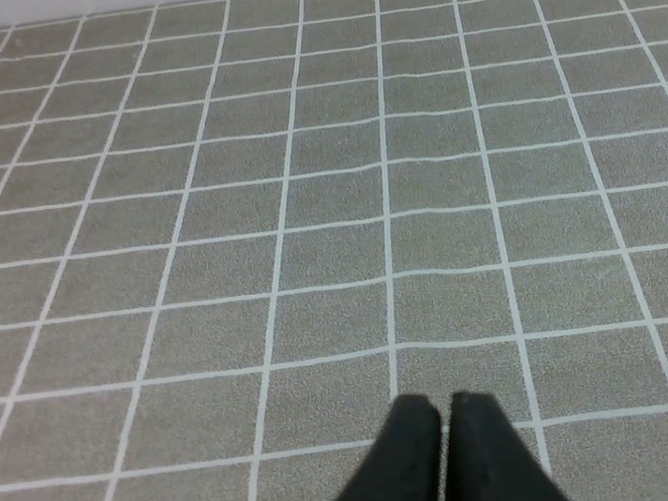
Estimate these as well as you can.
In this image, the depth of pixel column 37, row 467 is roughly 293 millimetres.
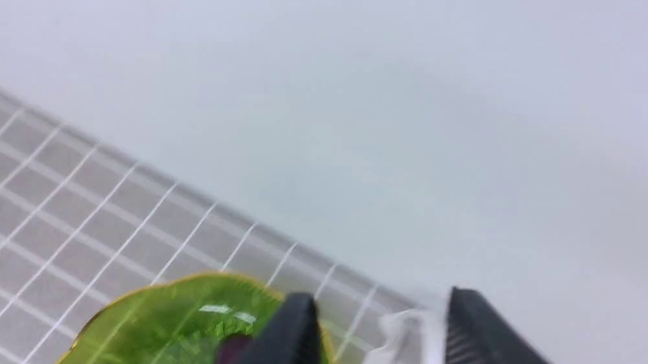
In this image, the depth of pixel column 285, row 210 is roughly 594 millimetres.
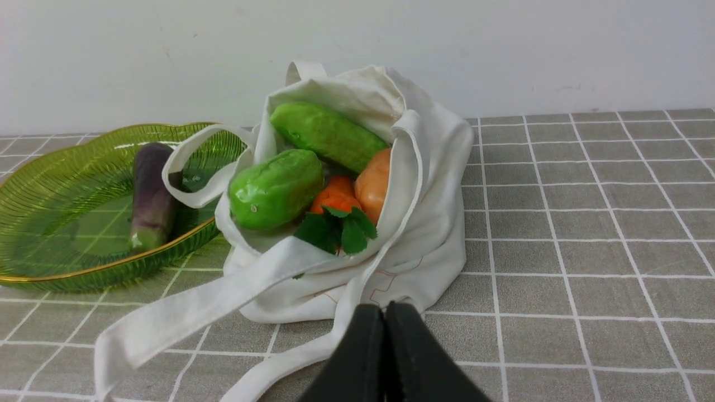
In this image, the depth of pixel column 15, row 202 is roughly 486 millimetres.
